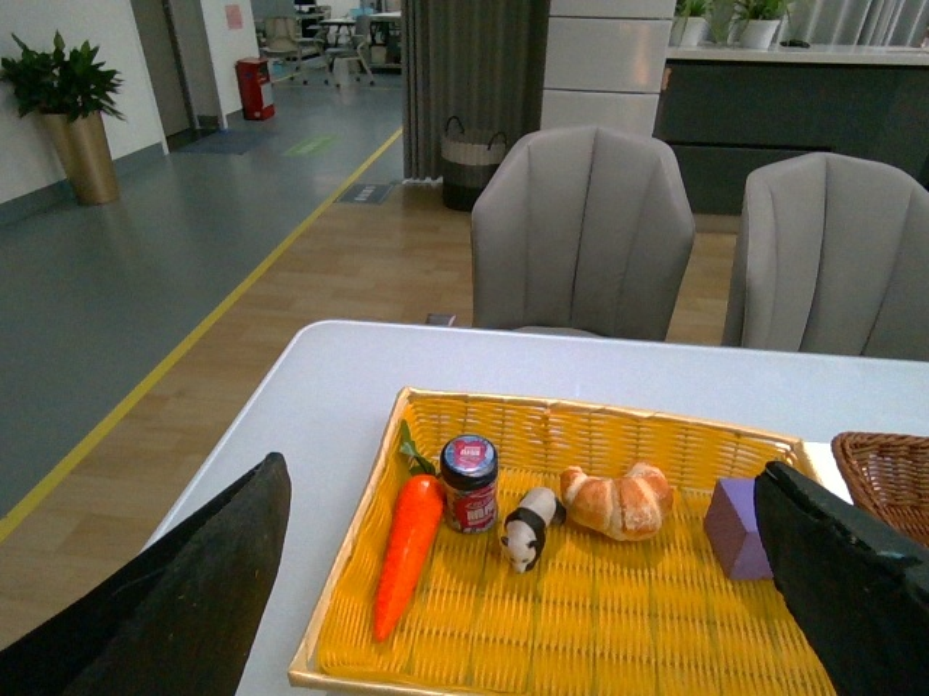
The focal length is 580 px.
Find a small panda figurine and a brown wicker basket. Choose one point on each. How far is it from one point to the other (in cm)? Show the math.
Small panda figurine: pixel (540, 508), depth ≈ 46.7 cm
Brown wicker basket: pixel (881, 464), depth ≈ 52.3 cm
Offset in the image plane ≈ 32.0 cm
Depth offset = 52.3 - 46.7 = 5.6 cm
Total distance = √(offset in the image plane² + depth offset²) = √(32.0² + 5.6²) = 32.5 cm
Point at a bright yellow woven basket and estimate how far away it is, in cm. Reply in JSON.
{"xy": [611, 616], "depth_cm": 43.0}
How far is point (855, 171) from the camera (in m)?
1.008
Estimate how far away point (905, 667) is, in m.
0.070
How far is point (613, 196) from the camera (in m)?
1.080
